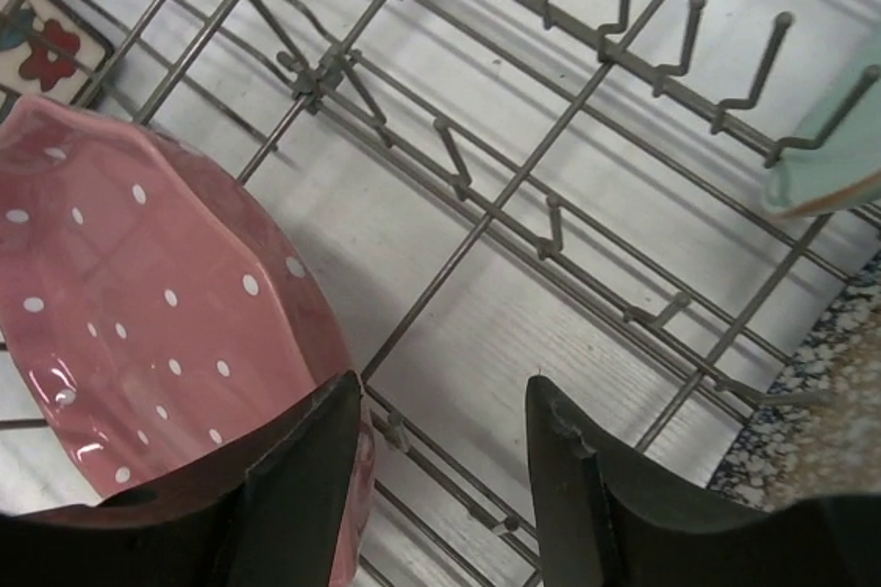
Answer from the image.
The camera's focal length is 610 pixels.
Query: If this photo were cropped to just its left half, would most of the pink dotted plate at pixel (166, 322) survive the crop?
[A] no [B] yes
Result: B
Query: If this photo were printed across a two-page spread, which page would the pink dotted plate at pixel (166, 322) be on, left or right?
[A] right [B] left
Result: B
